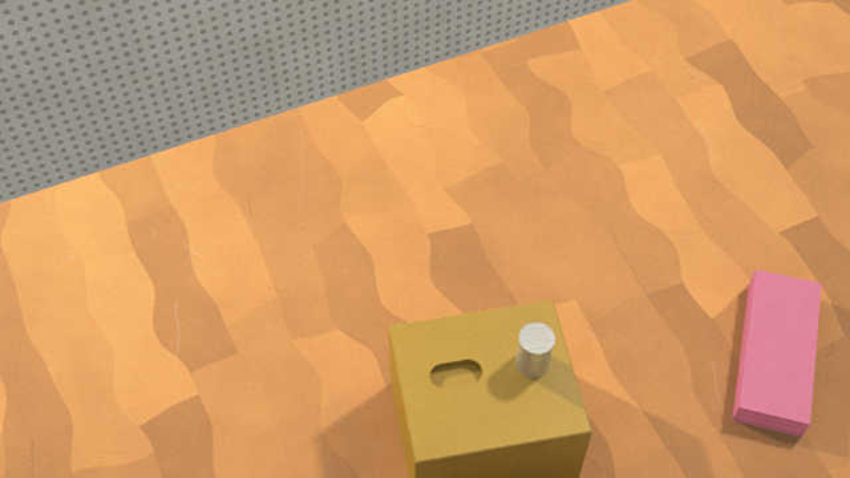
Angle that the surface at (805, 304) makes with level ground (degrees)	0
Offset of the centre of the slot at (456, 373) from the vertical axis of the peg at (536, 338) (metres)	0.03
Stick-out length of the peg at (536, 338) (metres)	0.02
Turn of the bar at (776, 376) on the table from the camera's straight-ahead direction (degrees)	15
